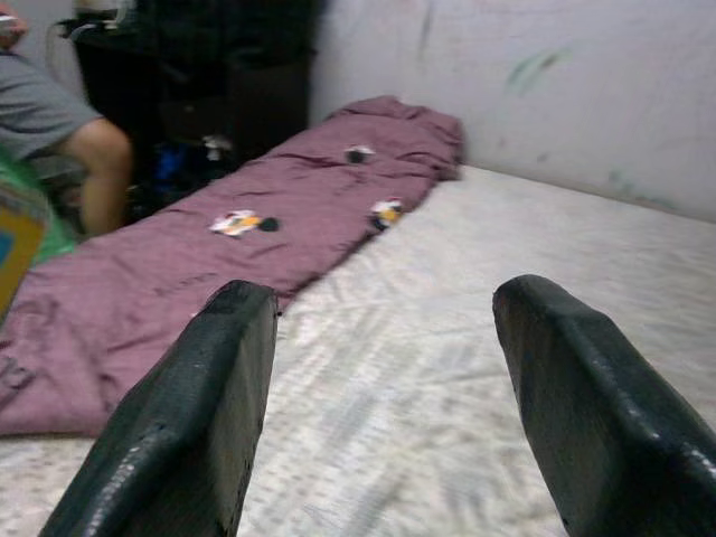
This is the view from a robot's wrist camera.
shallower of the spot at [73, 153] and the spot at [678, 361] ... The spot at [678, 361]
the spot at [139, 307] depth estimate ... 700mm
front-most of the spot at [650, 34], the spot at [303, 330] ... The spot at [303, 330]
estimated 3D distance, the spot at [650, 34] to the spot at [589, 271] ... 580mm
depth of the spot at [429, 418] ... 565mm
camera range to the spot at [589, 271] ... 871mm
